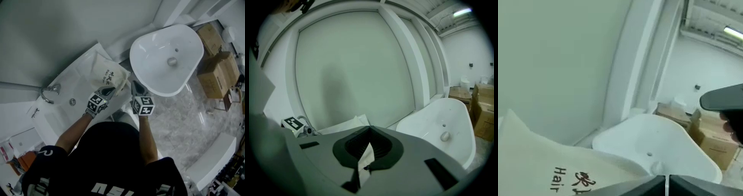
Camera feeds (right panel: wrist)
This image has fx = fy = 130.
Of the two, the surface at column 620, row 105 and the surface at column 695, row 134, the one nearest the camera is the surface at column 620, row 105.
The estimated depth of the surface at column 574, row 51 from the camera is 0.65 m.
Compared with the surface at column 703, row 135, the surface at column 657, row 32 is farther from the lens by 0.50 m.
In this photo, of the surface at column 676, row 102 and the surface at column 623, row 48, the more distant one is the surface at column 676, row 102.
The surface at column 623, row 48 lies at a distance from the surface at column 703, row 135 of about 1.37 m.
